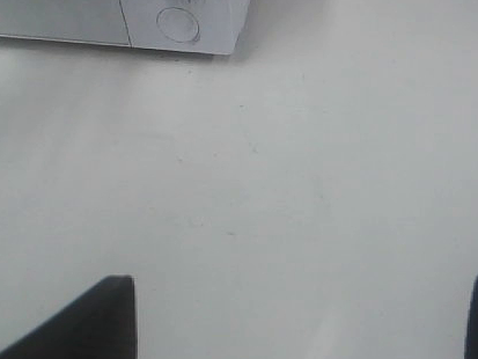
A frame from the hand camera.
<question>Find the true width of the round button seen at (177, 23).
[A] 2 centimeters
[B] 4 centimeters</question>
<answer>B</answer>
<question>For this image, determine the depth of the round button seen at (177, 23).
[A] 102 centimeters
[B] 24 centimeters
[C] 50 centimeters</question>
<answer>C</answer>
